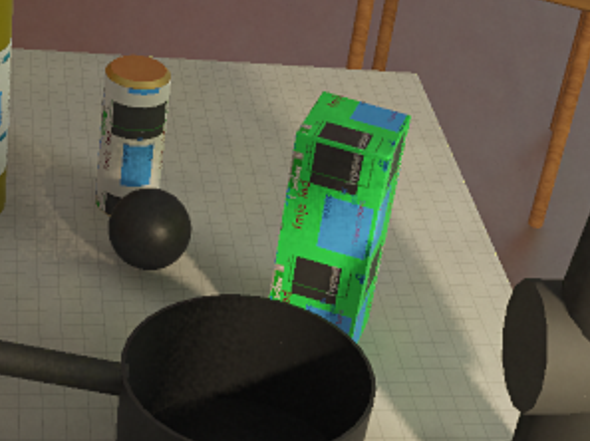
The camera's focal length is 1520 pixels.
* **the spot at pixel (142, 140) vs the spot at pixel (92, 438) closest:** spot at pixel (92, 438)
* **the spot at pixel (354, 396) vs the spot at pixel (155, 265) closest:** spot at pixel (354, 396)
* **the spot at pixel (128, 213) vs the spot at pixel (118, 384) closest:** spot at pixel (118, 384)
* **the spot at pixel (314, 229) depth (millimetres):** 1122
